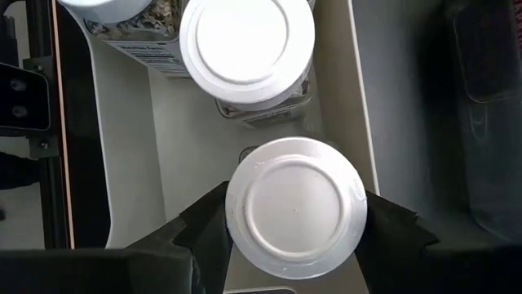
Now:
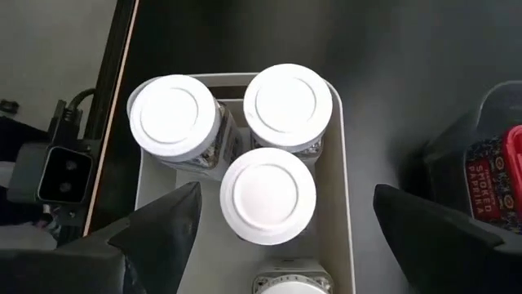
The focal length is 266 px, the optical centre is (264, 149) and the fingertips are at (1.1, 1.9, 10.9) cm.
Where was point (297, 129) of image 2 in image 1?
out of view
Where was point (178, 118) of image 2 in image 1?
out of view
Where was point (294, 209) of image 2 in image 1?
[287, 40]
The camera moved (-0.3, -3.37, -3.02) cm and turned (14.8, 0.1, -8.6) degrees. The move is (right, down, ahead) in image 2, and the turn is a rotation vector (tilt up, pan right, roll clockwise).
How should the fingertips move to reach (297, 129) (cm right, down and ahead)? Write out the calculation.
Match in image 1: out of view, so can't triangulate
Estimated depth: about 13.3 cm
Right of the camera = (x - centre x) * depth / focal length = (297 - 264) * 13.3 / 266 = 1.7 cm
Down from the camera = (y - centre y) * depth / focal length = (129 - 149) * 13.3 / 266 = -1.0 cm
From the fingertips = (right, down, depth) - fingertips = (1.7, -1.0, 13.3) - (1.1, 1.9, 10.9) = (0.6, -2.9, 2.4) cm
Between the fingers? no
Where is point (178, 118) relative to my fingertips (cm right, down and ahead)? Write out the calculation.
Match in image 1: out of view, so can't triangulate
Estimated depth: about 13.6 cm
Right of the camera = (x - centre x) * depth / focal length = (178 - 264) * 13.6 / 266 = -4.4 cm
Down from the camera = (y - centre y) * depth / focal length = (118 - 149) * 13.6 / 266 = -1.6 cm
From the fingertips = (right, down, depth) - fingertips = (-4.4, -1.6, 13.6) - (1.1, 1.9, 10.9) = (-5.5, -3.5, 2.7) cm
Between the fingers? no
